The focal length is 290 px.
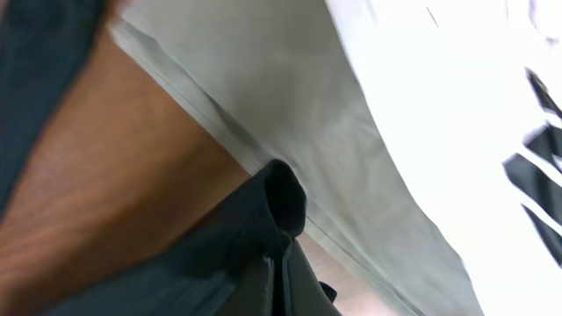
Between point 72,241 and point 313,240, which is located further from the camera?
point 72,241

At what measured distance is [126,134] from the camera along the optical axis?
0.293m

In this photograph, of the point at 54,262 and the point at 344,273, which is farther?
the point at 54,262

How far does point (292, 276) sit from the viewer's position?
2.70 inches

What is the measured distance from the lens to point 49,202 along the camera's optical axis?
0.309 m

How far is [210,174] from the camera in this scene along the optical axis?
27.9 centimetres

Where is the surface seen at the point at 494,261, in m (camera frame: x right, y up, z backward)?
(0.170, -0.082, -0.221)

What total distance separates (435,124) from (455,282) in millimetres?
130

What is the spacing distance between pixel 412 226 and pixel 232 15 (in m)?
0.252

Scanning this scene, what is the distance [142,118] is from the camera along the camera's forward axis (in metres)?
0.289

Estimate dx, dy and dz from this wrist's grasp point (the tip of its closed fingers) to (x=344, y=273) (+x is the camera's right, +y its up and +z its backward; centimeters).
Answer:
(6.1, -7.2, -16.5)

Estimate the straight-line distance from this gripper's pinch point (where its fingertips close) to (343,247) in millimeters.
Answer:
178

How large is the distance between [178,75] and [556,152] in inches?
12.72

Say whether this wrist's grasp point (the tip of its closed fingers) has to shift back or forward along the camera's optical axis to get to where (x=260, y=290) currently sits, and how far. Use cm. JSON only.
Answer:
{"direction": "back", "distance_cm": 3.2}

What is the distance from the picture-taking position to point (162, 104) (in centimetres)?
28.5

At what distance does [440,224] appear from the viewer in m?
0.231

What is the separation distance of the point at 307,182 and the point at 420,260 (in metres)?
0.114

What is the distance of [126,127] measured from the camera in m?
0.292

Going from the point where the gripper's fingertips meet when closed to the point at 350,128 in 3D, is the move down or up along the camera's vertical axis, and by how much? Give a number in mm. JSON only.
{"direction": "up", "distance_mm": 60}

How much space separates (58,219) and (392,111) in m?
0.359

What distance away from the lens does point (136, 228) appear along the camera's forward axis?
293 millimetres

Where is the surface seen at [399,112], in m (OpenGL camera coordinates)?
(0.101, 0.037, -0.236)

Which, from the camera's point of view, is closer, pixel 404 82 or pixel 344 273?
pixel 404 82

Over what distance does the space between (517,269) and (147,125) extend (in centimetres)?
34.7

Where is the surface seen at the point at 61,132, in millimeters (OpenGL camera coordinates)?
(-235, 27, -305)
